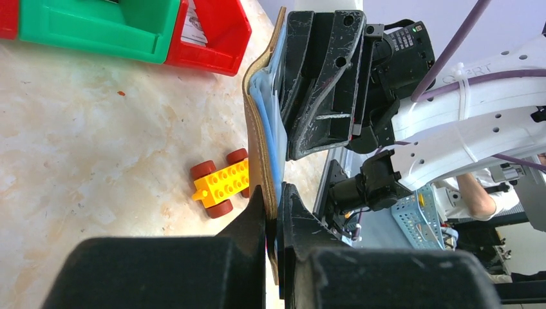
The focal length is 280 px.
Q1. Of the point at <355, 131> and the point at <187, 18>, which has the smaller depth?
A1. That's the point at <355, 131>.

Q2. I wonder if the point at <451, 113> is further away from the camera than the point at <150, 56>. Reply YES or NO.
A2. YES

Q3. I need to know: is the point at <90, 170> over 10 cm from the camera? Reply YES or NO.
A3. YES

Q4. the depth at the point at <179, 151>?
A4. The point at <179, 151> sits about 31.1 cm away.

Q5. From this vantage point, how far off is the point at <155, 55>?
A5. Estimated at 28.4 cm.

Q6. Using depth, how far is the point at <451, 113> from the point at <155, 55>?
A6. Close to 33.6 cm.

